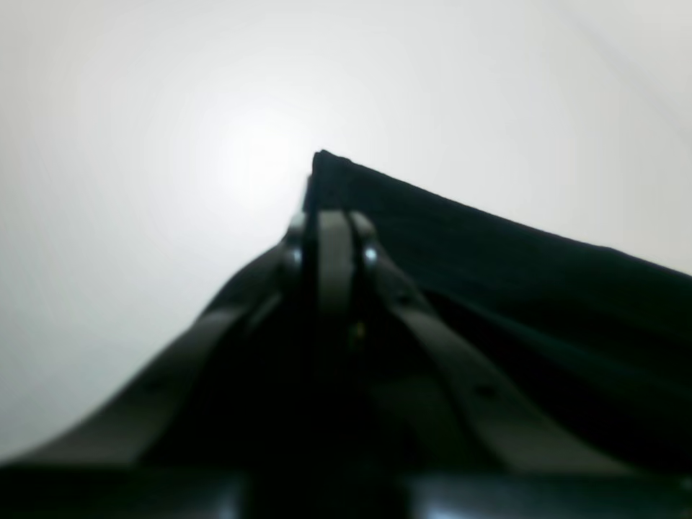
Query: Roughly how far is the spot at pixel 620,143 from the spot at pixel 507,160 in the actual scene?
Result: about 3.6 in
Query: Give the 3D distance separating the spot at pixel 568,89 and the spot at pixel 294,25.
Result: about 7.5 in
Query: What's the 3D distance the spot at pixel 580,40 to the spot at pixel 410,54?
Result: about 5.3 in
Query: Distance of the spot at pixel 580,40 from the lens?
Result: about 11.6 in
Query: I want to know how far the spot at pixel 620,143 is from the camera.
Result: about 11.1 in
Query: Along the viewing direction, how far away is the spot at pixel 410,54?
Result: about 10.1 in
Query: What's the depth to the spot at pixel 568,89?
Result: about 11.1 in
